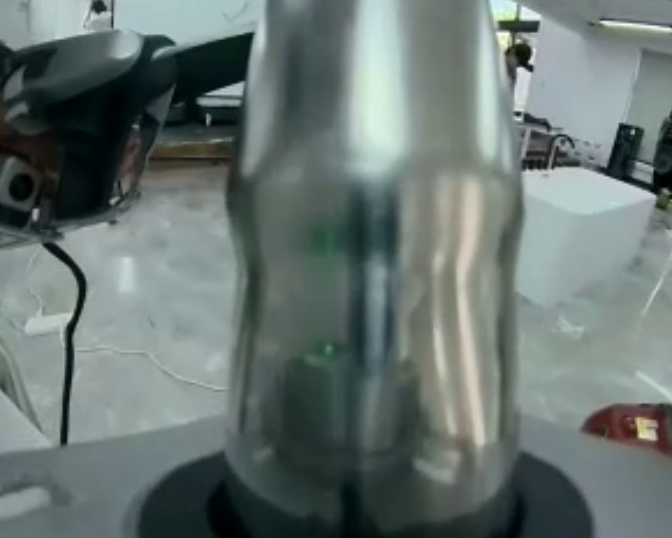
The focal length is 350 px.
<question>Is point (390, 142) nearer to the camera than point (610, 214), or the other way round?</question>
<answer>Point (390, 142).</answer>
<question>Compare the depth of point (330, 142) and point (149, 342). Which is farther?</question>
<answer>Point (149, 342).</answer>
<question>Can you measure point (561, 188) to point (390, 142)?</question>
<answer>2.21 m.</answer>
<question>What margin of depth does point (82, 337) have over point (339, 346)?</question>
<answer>1.27 m.</answer>
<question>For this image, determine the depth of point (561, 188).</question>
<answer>1.78 m.</answer>
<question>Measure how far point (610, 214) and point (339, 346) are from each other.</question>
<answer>2.14 m.</answer>
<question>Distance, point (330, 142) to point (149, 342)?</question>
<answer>1.55 m.</answer>
